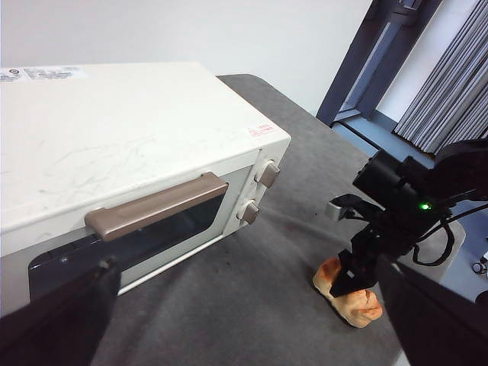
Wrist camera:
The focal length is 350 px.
Q: Robot: what's my move to the golden-brown lumpy bread at 348,296 in my own frame, on all axes? Report lengths in cm.
A: 14.0 centimeters right, 25.5 centimeters down and 30.3 centimeters forward in the hand's frame.
